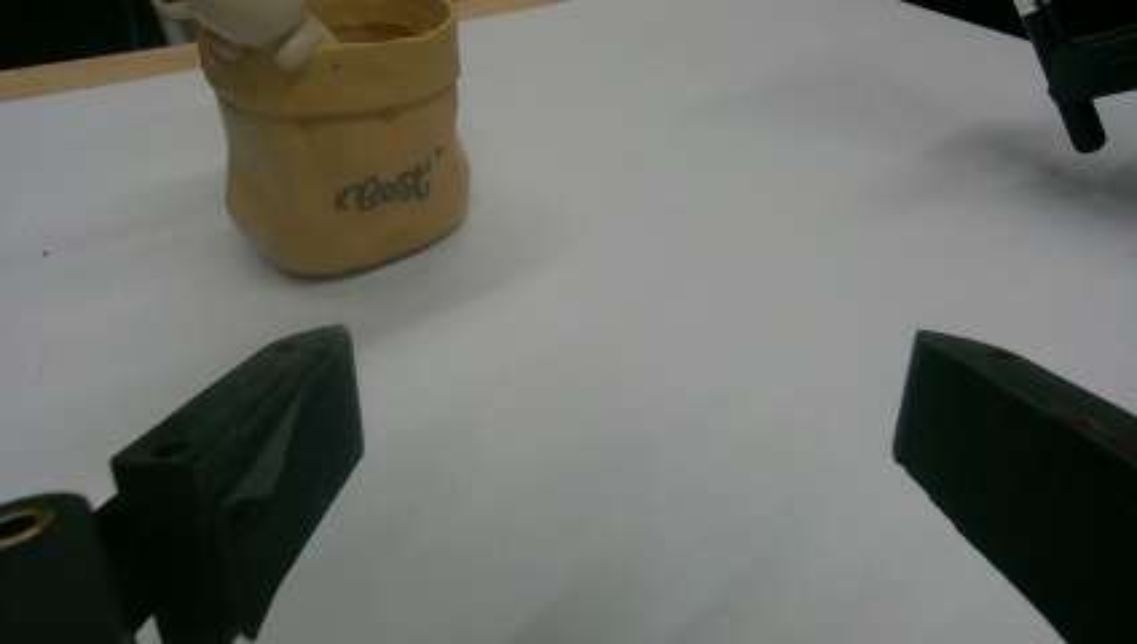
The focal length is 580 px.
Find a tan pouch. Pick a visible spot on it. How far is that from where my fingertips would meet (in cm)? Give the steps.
Where the fingertips would meet: pixel (618, 361), depth: about 11.4 cm
Tan pouch: pixel (349, 167), depth: about 17.7 cm
Forward = object depth - fingertip depth = 17.7 - 11.4 = 6.3 cm
Right of the fingertips: about -7.6 cm
Down from the fingertips: about -5.5 cm
Distance = sqrt(forward^2 + right^2 + down^2) = sqrt(6.3^2 + (-7.6)^2 + (-5.5)^2) = 11.3 cm
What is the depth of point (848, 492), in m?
0.16
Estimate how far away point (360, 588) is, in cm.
13.2
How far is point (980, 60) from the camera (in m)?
0.42
